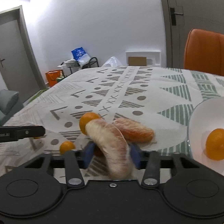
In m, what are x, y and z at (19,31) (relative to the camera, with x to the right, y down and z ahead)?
(-1.871, -1.647, 1.704)

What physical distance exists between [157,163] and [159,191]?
0.03 m

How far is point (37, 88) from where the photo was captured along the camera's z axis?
249.7cm

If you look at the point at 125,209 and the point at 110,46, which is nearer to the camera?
the point at 125,209

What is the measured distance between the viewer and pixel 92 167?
0.16 metres

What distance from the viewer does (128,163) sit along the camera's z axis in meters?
0.12

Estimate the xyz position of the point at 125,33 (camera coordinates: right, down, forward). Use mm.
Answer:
(171, -1024, 1444)

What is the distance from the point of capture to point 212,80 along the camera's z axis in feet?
0.96

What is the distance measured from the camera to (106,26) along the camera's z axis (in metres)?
1.47

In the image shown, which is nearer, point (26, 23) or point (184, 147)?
point (184, 147)

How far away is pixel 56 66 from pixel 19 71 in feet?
2.65

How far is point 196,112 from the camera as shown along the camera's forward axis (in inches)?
6.15

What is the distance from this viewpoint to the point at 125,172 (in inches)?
4.46

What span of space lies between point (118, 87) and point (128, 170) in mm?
239

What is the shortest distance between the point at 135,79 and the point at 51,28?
232.2 centimetres

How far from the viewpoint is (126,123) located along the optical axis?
19.4 centimetres

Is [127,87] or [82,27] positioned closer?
[127,87]
